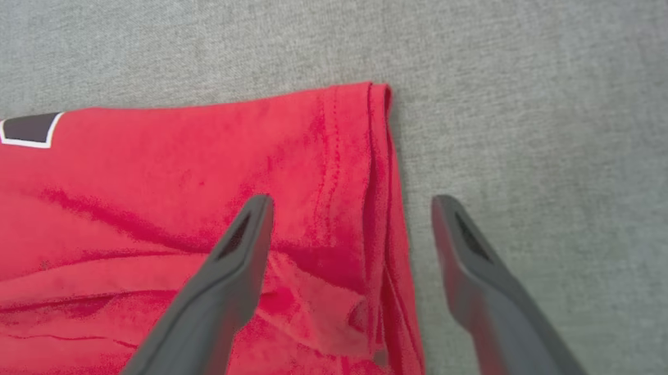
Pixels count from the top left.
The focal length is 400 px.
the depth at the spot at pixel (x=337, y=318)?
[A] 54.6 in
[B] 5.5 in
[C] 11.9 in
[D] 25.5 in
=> B
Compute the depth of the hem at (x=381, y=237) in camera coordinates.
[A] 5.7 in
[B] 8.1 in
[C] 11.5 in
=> A
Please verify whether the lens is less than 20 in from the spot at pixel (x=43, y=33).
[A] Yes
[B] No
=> A
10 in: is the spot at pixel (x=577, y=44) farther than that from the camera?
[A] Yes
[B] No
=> B
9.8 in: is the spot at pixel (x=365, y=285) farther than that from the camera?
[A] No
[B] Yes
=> A
